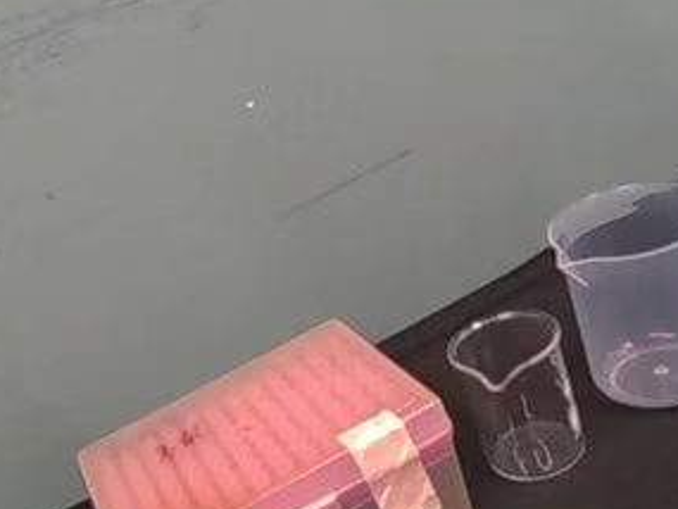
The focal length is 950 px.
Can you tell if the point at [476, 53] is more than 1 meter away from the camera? No.
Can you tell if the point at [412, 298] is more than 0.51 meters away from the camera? Yes.
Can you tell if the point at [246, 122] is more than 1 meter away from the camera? No.
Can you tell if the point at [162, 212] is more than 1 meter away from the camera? No.
